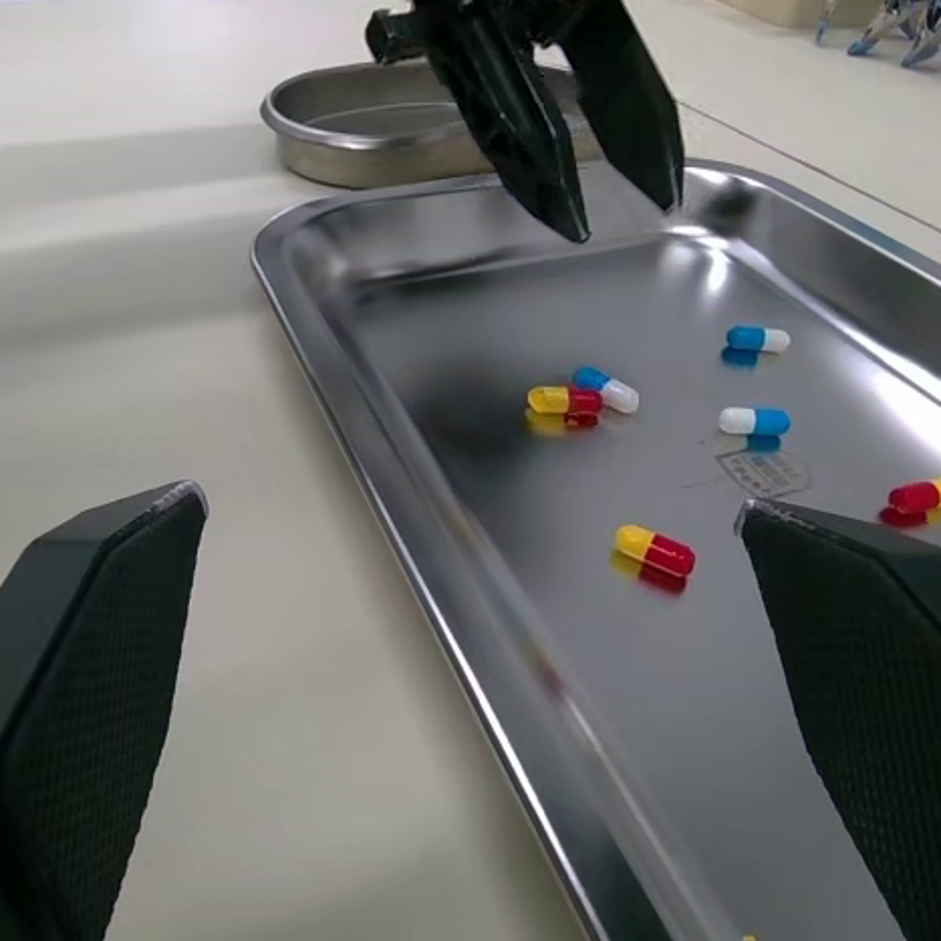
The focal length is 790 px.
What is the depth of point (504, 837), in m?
0.135
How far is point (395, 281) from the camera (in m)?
0.281
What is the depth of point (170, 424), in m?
0.217
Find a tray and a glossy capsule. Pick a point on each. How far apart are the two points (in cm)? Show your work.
Tray: at (627, 694), depth ≈ 15.7 cm
Glossy capsule: at (645, 547), depth ≈ 18.3 cm
Offset across the image ≈ 2.9 cm
Depth offset = 18.3 - 15.7 = 2.6 cm
Straight-line distance = sqrt(offset across the image^2 + depth offset^2) = sqrt(2.9^2 + 2.6^2) = 3.9 cm
